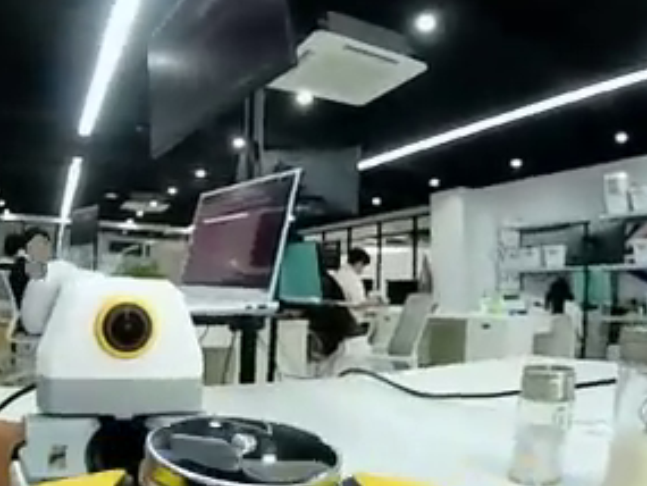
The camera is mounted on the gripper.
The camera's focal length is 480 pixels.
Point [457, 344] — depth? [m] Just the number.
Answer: 3.54
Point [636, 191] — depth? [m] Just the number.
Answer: 4.33
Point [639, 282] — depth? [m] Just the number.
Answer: 4.22
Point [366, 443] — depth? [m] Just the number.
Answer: 0.42
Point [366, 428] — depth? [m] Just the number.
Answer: 0.48
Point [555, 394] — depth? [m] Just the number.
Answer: 0.31
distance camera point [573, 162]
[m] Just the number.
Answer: 4.96
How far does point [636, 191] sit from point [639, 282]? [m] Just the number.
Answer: 0.94
